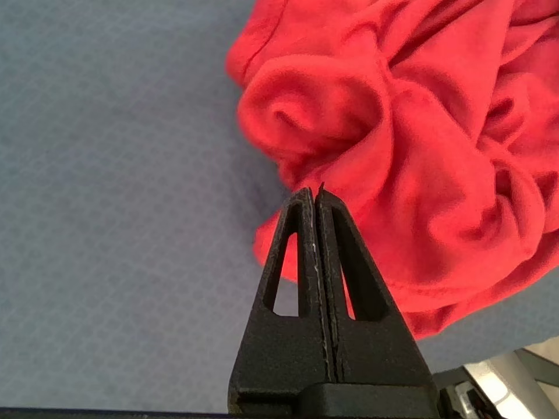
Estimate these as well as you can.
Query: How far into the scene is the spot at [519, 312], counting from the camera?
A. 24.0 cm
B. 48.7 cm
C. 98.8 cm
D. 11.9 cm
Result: A.
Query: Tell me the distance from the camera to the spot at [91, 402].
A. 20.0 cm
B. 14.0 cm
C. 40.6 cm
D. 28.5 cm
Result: A.
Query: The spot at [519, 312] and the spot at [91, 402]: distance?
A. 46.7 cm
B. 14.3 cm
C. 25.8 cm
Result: C.
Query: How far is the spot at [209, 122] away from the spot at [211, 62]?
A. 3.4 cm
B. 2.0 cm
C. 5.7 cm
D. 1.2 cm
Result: A.
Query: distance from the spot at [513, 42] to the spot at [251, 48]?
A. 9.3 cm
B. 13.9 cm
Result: B.
